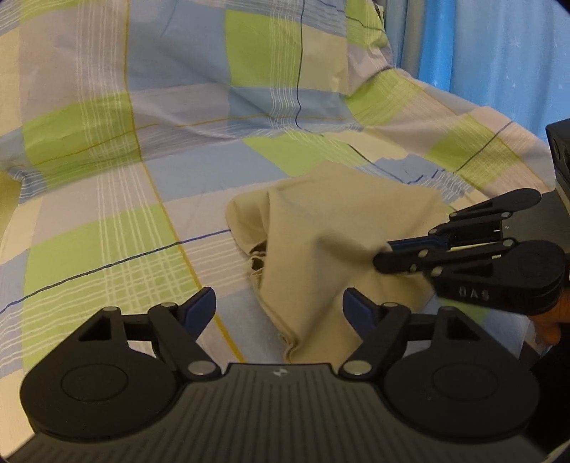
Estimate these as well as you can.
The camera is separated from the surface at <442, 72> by 21.5 inches.
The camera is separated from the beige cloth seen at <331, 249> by 6.7 inches.
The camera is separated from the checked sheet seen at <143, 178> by 12.1 inches.
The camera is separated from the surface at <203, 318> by 4.7 inches.
